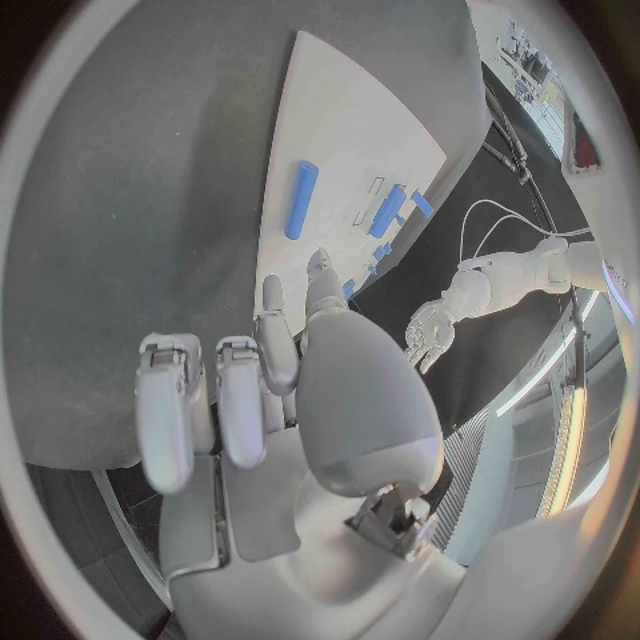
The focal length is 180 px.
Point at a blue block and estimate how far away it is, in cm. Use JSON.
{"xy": [307, 174], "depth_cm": 10.1}
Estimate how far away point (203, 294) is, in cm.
13.6
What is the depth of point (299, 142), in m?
0.092
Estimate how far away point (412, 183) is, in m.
0.234
